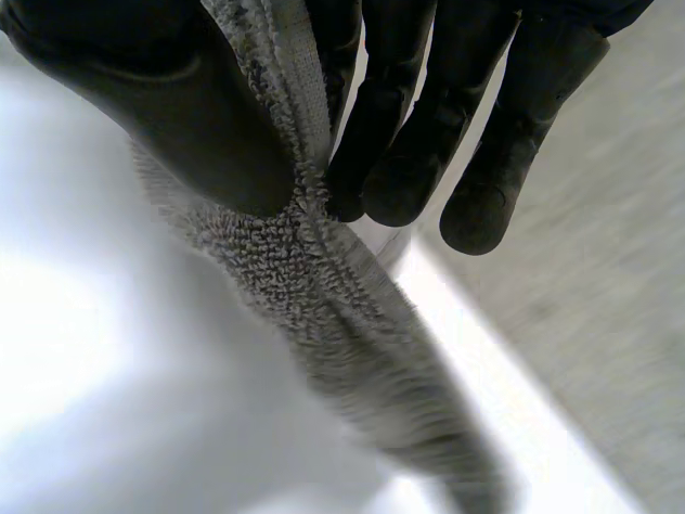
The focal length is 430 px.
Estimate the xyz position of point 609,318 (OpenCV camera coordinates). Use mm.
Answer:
(329, 75, 526)

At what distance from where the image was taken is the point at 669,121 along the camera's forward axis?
1.578 ft

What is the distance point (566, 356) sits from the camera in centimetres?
55.7

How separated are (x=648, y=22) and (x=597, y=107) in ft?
0.33

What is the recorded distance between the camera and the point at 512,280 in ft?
1.94

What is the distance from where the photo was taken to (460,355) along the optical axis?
0.51 metres

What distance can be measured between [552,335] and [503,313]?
0.07 m

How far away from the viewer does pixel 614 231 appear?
518mm

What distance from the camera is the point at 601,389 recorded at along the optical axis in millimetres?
536

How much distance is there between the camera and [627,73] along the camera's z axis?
0.50 meters

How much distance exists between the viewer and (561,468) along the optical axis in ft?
1.57

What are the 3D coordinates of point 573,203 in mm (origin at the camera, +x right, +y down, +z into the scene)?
(294, -68, 542)

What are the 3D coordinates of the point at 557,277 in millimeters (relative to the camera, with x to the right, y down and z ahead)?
(280, 26, 557)

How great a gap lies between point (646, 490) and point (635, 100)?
0.47 meters

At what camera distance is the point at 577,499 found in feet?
1.51

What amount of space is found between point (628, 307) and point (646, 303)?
1.9 cm

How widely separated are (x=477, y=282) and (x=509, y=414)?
19.5cm

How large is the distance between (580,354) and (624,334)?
5.7 cm
